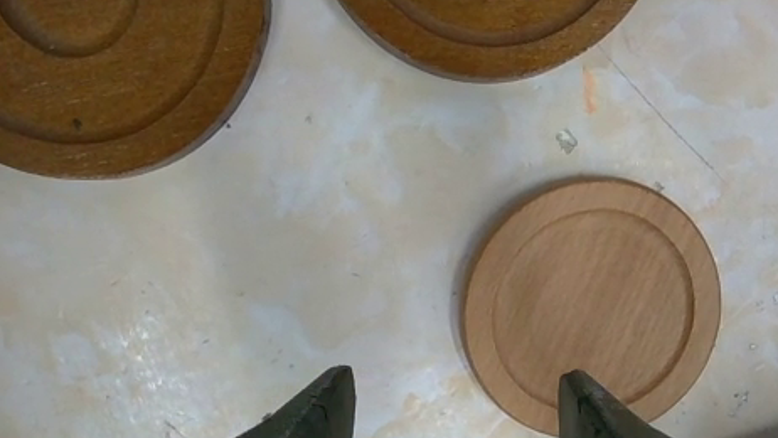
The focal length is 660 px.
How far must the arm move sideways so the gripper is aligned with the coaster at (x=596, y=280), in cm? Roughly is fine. 5 centimeters right.
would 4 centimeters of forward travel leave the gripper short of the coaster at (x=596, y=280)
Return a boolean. True
